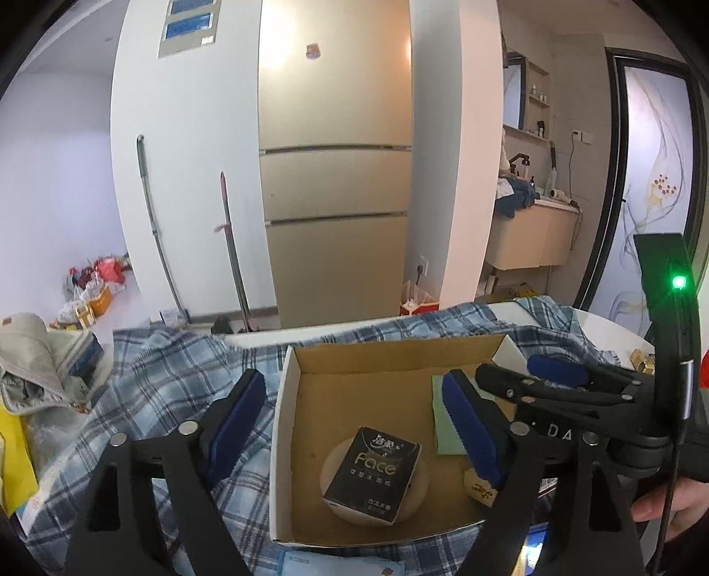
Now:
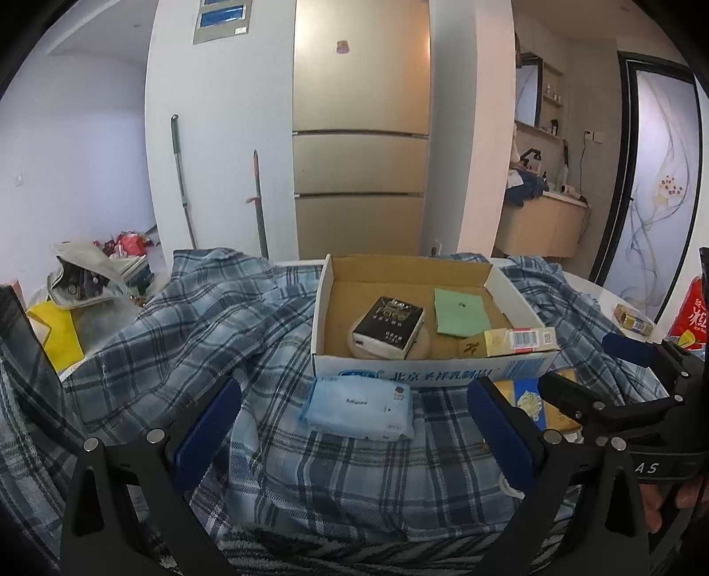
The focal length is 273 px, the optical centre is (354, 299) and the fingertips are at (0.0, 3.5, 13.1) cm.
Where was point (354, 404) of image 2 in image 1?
out of view
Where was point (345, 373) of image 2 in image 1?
[319, 550]
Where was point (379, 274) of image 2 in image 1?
[360, 364]
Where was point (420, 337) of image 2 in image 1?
[415, 480]
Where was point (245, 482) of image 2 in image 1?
out of view
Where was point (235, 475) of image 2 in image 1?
out of view
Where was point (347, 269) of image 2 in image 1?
[317, 363]
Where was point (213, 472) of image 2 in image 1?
out of view
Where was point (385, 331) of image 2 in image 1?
[368, 498]
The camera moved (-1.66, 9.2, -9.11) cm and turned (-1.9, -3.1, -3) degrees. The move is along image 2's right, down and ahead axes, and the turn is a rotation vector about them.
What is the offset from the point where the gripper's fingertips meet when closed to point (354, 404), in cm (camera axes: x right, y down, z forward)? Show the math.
Same point in image 1: out of view, so can't triangulate
Depth ~ 18.5 cm
Right of the camera ~ 0.0 cm
Down from the camera ~ 7.5 cm
Offset = (right, down, depth) - fingertips = (0.0, 7.5, 18.5) - (0.0, 3.5, 13.1) = (0.0, 4.0, 5.4) cm
Would the fingertips close on that exact spot? no
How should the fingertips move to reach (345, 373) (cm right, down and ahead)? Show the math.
Same point in image 1: (319, 550)
Lens distortion: too large to triangulate
Depth ~ 21.2 cm
Right of the camera ~ -0.7 cm
Down from the camera ~ 5.9 cm
Offset = (right, down, depth) - fingertips = (-0.7, 5.9, 21.2) - (0.0, 3.5, 13.1) = (-0.7, 2.4, 8.1) cm
Would the fingertips close on that exact spot? no
